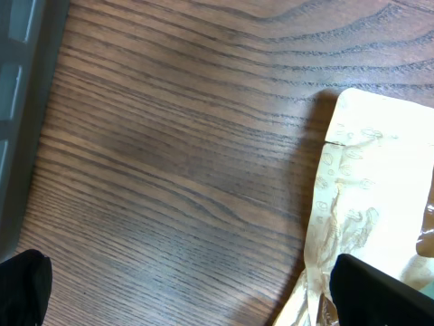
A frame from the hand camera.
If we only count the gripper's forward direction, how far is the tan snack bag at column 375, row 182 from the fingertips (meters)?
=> Along where the gripper points, the separation between its tips and the tan snack bag at column 375, row 182 is 0.039 meters.
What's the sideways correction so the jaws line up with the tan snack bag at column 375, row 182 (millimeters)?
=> The lateral offset of the tan snack bag at column 375, row 182 from the gripper fingertips is 82 millimeters to the right.
